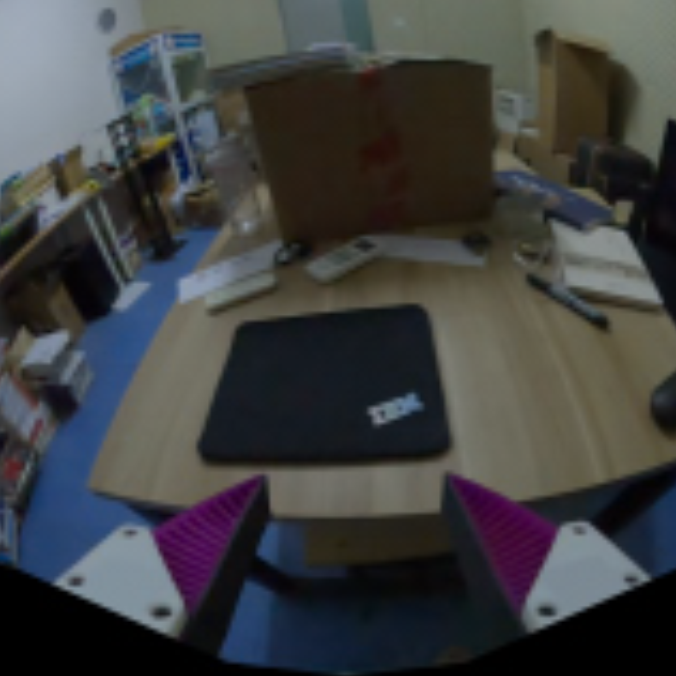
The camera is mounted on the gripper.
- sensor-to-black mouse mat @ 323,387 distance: 0.404 meters
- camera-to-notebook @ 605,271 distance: 0.460 meters
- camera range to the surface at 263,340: 0.479 meters
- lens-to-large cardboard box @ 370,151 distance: 0.563 meters
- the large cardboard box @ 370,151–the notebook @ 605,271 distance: 0.425 meters
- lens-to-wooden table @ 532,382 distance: 0.364 meters
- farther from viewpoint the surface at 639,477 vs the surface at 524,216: The surface at 524,216
